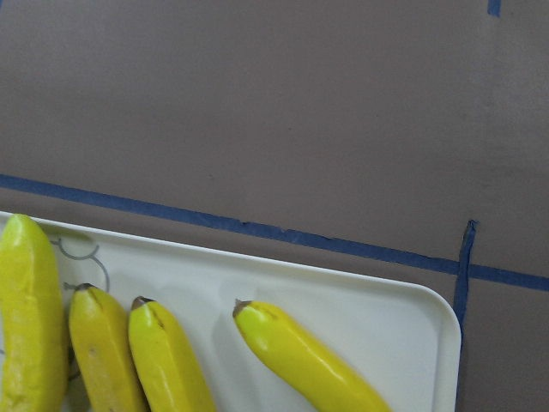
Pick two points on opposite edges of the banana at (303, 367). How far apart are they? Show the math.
Real span ≈ 3.4 cm
Opposite edges: (289, 384), (323, 344)
Span in the image = √((323 - 289)² + (384 - 344)²) = 52 px
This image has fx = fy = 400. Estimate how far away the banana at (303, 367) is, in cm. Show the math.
Depth = focal length × real span / span in the image = 400 × 3.4 / 52 = 26.2 cm
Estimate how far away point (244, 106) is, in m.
0.31
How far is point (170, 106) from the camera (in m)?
0.31
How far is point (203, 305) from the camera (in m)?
0.29
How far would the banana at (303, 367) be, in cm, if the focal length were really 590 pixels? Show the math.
Depth = focal length × real span / span in the image = 590 × 3.4 / 52 = 38.6 cm
